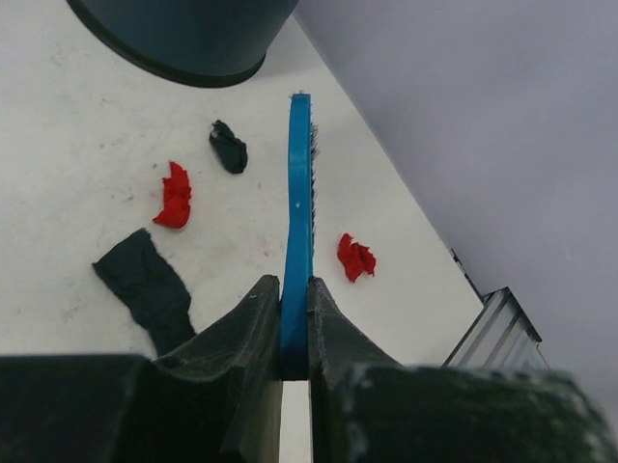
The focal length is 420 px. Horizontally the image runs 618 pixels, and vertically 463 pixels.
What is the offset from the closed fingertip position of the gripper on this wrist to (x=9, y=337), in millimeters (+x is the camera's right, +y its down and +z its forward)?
(-192, 51, 122)

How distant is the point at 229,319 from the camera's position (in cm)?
9.6

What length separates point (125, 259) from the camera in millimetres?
317

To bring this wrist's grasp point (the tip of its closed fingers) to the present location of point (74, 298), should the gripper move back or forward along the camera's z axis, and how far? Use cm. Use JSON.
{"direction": "forward", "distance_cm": 15.3}

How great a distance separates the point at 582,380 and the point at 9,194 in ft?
2.347

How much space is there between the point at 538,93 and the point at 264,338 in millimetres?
517

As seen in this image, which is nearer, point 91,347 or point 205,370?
point 205,370

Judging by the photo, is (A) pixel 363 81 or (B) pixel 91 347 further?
(A) pixel 363 81

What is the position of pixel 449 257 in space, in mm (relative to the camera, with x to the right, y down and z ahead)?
(194, 36, 576)

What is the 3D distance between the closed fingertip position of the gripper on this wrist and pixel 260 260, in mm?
257

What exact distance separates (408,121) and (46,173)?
18.09 inches

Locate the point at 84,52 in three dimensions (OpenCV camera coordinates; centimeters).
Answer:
(-20.7, -16.5, 38.5)

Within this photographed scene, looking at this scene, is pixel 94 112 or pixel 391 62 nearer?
pixel 94 112

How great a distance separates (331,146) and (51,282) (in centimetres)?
34.5

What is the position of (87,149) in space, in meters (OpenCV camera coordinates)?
(-0.187, -0.069, 0.351)

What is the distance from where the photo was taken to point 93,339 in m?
0.298

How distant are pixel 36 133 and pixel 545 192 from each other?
0.549 m

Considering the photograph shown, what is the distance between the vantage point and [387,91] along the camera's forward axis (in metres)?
0.604

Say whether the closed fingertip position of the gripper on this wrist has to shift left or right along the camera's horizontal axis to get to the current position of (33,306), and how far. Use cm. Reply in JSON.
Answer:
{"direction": "left", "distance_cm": 18.5}

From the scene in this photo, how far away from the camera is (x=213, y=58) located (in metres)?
0.418

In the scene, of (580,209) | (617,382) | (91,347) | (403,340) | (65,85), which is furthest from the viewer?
(617,382)

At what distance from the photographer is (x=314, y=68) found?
0.571 meters

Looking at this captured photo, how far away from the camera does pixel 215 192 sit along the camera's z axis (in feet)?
1.328

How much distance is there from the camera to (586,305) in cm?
54.5

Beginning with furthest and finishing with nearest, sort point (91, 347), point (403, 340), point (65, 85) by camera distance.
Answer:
point (403, 340)
point (65, 85)
point (91, 347)

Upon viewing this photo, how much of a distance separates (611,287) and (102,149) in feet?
1.951

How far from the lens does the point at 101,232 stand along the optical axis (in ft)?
1.085
